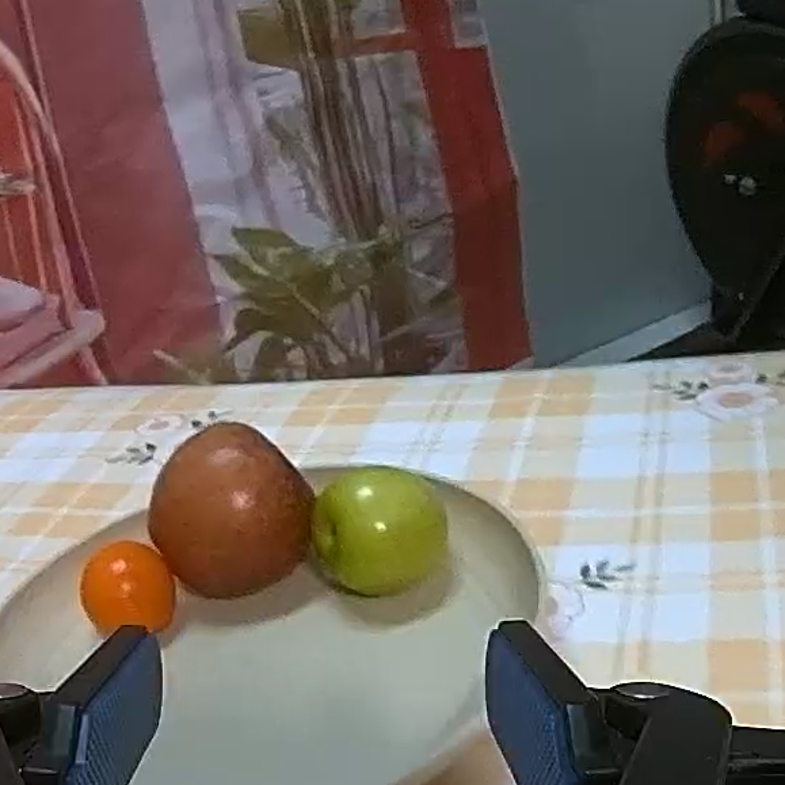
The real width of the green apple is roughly 4.6 centimetres.
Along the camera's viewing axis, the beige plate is 31.6 centimetres out.
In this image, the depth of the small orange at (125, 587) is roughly 35.3 centimetres.
